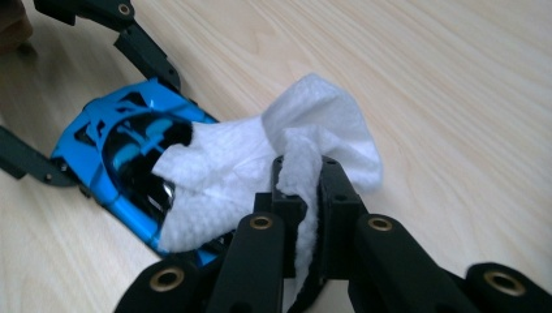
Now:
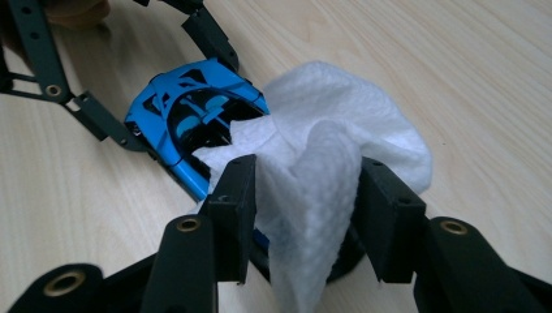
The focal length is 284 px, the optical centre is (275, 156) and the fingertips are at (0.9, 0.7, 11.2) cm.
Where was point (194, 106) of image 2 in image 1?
[133, 133]
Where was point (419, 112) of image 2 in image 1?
[373, 119]
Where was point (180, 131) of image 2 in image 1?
[117, 162]
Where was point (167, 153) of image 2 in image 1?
[102, 189]
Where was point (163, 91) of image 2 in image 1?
[98, 119]
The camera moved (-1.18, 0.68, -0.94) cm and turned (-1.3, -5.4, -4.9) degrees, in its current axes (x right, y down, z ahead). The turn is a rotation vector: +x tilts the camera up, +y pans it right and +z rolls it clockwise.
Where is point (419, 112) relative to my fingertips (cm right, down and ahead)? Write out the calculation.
In image 1: (373, 119)
Lens distortion: small, but the point shifts too little to triangulate reliably
Estimated depth ≈ 17.4 cm
Right of the camera = (x - centre x) × depth / focal length = (419 - 275) × 17.4 / 284 = 8.8 cm
Down from the camera = (y - centre y) × depth / focal length = (112 - 156) × 17.4 / 284 = -2.7 cm
Offset = (right, down, depth) - fingertips = (8.8, -2.7, 17.4) - (0.9, 0.7, 11.2) = (7.9, -3.4, 6.2) cm
Is that point where the fingertips would close? no
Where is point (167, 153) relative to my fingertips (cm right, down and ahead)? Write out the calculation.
In image 1: (102, 189)
Lens distortion: small
Corrected for the turn = (102, 189) rotated by (1.3, 5.4, 4.9) degrees = (135, 168)
Shift in x = 135 - 167 = -32 px
Pixels from centre = 135 - 275 = -140 px
Depth = (focal length × move right - pixels from centre × move ahead) / shift = (284 × (-1.18) - (-140) × (-0.94)) / (-32) = (-335.12 - 131.6) / (-32) = -466.72 / (-32) = 14.6 cm
Right of the camera = (x - centre x) × depth / focal length = (167 - 275) × 14.6 / 284 = -5.6 cm
Down from the camera = (y - centre y) × depth / focal length = (153 - 156) × 14.6 / 284 = -0.2 cm
Offset = (right, down, depth) - fingertips = (-5.6, -0.2, 14.6) - (0.9, 0.7, 11.2) = (-6.5, -0.9, 3.4) cm
Is that point where the fingertips would close? no
